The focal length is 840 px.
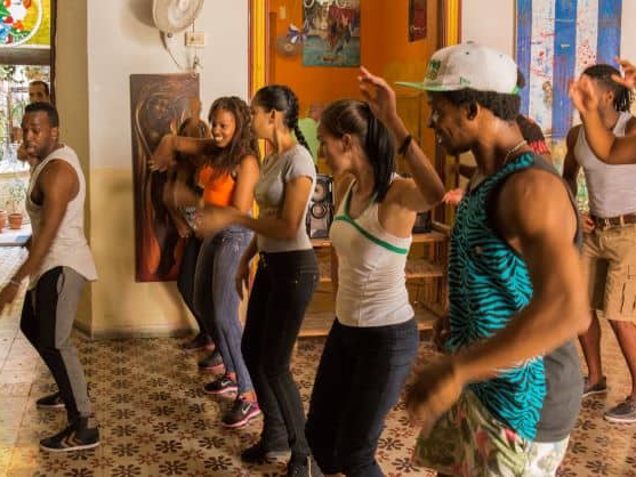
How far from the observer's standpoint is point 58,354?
3.88 m

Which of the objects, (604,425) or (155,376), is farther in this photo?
(155,376)

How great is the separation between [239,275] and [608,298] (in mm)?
2038

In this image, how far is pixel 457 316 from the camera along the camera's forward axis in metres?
1.99

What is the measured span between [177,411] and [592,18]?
14.0 feet

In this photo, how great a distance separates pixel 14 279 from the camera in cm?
357

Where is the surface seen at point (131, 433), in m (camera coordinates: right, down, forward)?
(-0.92, 0.96, 4.18)

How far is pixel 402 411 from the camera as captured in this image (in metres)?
4.49

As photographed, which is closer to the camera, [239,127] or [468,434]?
[468,434]

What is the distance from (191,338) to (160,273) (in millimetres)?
505

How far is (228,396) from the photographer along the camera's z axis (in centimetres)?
472

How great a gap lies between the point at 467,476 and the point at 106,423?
9.05 ft

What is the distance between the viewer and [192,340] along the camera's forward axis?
582cm

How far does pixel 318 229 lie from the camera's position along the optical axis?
5778 mm

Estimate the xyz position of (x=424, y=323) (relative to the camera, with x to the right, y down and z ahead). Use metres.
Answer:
(0.76, 0.61, 6.04)

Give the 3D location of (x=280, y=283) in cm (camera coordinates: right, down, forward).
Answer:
(-15, 18, 339)

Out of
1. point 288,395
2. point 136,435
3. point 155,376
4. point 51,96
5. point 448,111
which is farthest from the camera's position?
point 51,96

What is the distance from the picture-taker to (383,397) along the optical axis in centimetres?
259

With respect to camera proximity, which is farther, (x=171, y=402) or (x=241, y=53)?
(x=241, y=53)

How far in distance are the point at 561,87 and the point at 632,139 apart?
132 inches

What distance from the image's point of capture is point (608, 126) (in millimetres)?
4343

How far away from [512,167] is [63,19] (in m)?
4.86

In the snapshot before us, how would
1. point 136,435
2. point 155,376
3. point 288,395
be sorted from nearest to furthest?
point 288,395, point 136,435, point 155,376
